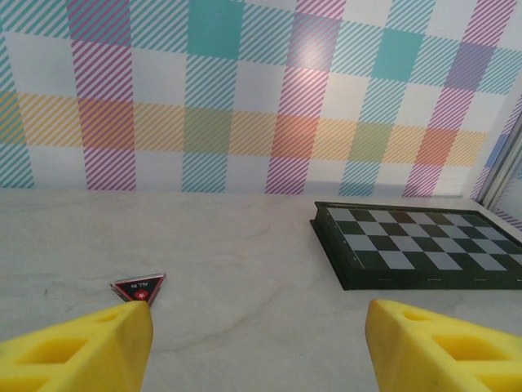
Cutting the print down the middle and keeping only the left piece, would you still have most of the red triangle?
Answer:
Yes.
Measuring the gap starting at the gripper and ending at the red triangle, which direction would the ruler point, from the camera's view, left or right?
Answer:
Left.
